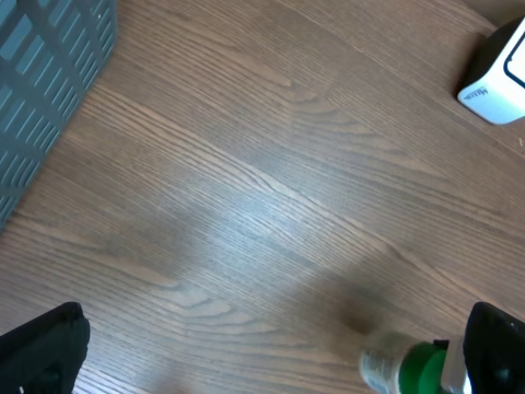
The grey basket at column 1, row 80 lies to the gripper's left.
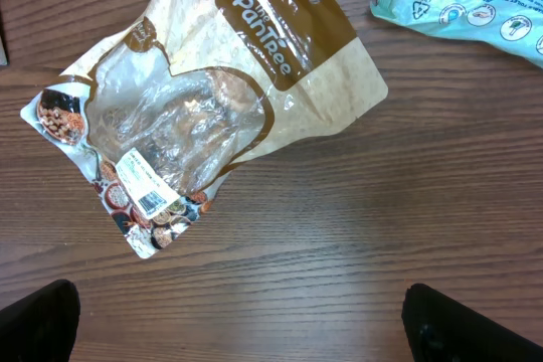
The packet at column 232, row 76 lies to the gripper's left.
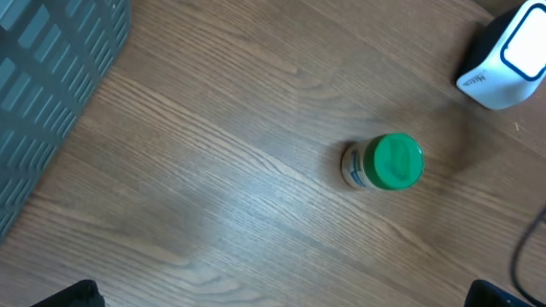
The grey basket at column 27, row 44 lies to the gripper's left.
